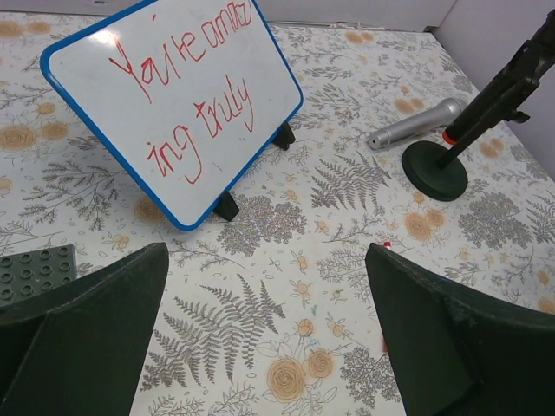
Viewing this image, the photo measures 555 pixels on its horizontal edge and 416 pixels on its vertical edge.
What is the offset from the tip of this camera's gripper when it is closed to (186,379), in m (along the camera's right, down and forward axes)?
(-0.078, 0.140, 0.169)

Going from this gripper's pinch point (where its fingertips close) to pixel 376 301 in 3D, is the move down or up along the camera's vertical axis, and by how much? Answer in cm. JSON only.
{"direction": "down", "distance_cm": 1.8}

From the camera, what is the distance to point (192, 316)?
0.348 metres

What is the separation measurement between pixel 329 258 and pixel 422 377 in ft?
1.088

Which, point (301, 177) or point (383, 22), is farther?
point (383, 22)

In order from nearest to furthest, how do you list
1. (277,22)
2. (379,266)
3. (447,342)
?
(447,342) < (379,266) < (277,22)

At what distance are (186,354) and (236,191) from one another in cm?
20.3

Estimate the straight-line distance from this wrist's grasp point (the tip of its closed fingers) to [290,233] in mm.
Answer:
282

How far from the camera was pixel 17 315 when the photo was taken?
7.1 centimetres

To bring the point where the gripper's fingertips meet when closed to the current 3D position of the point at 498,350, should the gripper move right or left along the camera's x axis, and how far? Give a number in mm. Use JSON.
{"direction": "right", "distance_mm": 45}

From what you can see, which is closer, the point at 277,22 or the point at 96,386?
the point at 96,386

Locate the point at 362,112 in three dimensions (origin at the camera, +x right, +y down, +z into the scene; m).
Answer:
(0.160, -0.174, 0.595)

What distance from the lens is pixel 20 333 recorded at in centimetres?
6.2

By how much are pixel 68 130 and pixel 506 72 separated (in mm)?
574

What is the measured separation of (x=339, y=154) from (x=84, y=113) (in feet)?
1.158

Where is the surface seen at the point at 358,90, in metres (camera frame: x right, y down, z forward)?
(0.162, -0.222, 0.625)

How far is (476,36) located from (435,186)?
505mm

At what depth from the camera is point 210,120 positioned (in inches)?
15.67

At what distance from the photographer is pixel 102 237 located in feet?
1.195

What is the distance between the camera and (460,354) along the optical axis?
0.253 ft

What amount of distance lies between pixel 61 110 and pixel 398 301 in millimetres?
474

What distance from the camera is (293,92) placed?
1.673ft

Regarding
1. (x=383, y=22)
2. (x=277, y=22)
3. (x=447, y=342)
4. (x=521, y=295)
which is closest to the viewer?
(x=447, y=342)

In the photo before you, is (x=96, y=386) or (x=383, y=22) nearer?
(x=96, y=386)

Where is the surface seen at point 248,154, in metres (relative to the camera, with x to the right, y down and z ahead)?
(-0.029, -0.073, 0.438)

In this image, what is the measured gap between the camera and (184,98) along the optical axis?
1.226 ft

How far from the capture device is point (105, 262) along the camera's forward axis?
35.3cm
